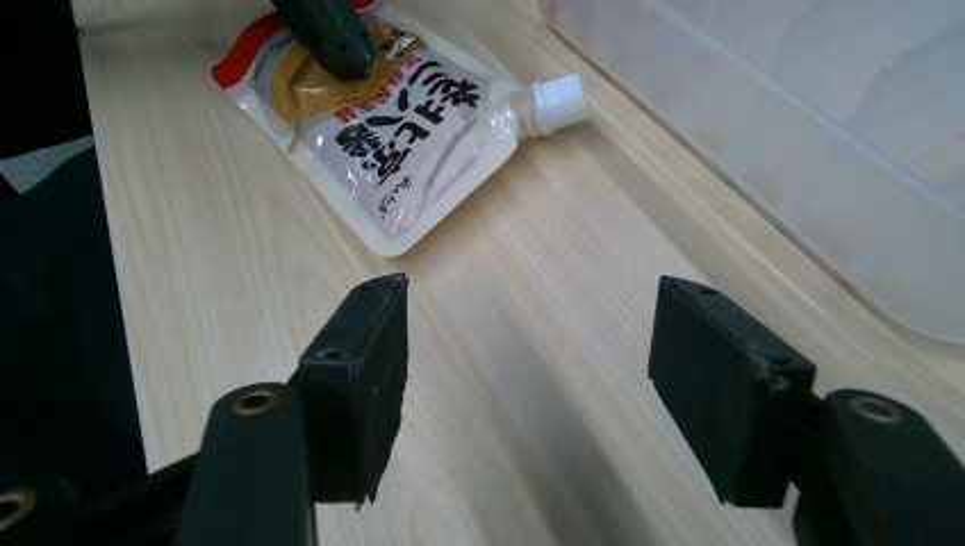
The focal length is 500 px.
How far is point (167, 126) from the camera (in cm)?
24.5
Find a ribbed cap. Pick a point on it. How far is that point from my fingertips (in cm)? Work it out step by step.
Where the fingertips would meet: pixel (521, 301), depth ≈ 11.2 cm
Ribbed cap: pixel (561, 98), depth ≈ 18.7 cm
Forward = object depth − fingertip depth = 18.7 − 11.2 = 7.5 cm
Right of the fingertips ≈ 2.1 cm
Down from the fingertips ≈ -7.2 cm
Distance = √(forward² + right² + down²) = √(7.5² + 2.1² + (-7.2)²) = 10.6 cm
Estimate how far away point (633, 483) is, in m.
0.131
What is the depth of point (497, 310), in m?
0.164
